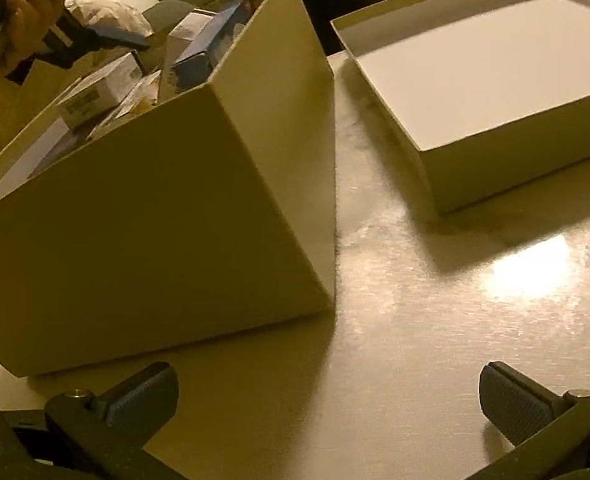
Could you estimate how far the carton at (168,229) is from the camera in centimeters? 18.5
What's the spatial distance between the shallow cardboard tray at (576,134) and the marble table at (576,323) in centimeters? 10.6
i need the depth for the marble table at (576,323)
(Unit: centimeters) 15.5
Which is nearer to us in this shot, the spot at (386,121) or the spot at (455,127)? spot at (455,127)
